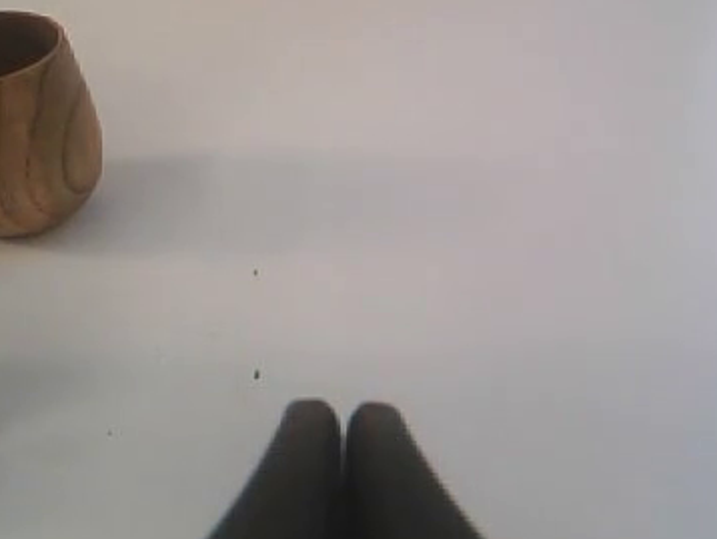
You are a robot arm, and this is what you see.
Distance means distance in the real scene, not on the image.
**Question:** distance from the point at 127,455 to the point at 645,399?
**Answer:** 17.5 centimeters

**Question:** Under 16 centimeters from the camera, the point at 529,485?
**Answer:** no

**Question:** What's the distance to the point at 517,107 from the camera position?
**Answer:** 50.5 centimeters

**Question:** What distance is the point at 645,399 from the camera at?
**Answer:** 34.1 centimeters

**Question:** Find which of the point at 709,517 and the point at 255,163 lies farther from the camera.
**Answer:** the point at 255,163

